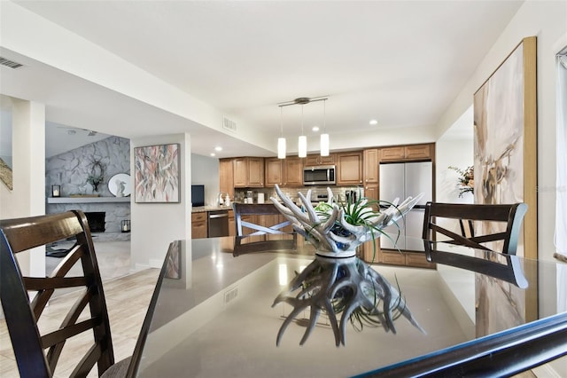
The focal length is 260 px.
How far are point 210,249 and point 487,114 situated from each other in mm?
2385

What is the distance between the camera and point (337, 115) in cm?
416

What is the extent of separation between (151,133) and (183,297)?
3707mm

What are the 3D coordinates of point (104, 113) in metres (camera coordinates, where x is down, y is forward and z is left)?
(-0.82, 2.86, 1.93)

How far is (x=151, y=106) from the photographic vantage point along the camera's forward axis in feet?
8.73

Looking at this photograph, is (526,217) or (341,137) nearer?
(526,217)

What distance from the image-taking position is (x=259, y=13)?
1818mm

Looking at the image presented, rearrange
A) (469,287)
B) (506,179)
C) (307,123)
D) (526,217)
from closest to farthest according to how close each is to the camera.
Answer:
(469,287) < (526,217) < (506,179) < (307,123)

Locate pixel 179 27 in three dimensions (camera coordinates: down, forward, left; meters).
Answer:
(-1.19, 1.96, 0.77)

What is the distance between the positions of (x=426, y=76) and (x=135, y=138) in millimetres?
4099

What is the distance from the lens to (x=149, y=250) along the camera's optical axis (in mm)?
4031

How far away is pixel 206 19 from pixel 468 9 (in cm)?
181

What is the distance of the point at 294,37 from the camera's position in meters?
2.08

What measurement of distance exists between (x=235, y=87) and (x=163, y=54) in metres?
0.86

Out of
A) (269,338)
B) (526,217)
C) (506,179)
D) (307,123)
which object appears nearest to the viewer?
(269,338)

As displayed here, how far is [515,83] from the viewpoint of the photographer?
1.71 metres

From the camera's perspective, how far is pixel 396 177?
16.2ft

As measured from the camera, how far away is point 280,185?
628 centimetres

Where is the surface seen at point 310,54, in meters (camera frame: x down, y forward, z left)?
(-1.19, 2.33, -0.24)

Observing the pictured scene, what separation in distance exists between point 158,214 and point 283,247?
3181 mm

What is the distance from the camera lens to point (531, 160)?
1.54 metres

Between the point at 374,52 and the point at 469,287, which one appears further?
the point at 374,52

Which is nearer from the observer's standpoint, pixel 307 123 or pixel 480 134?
pixel 480 134
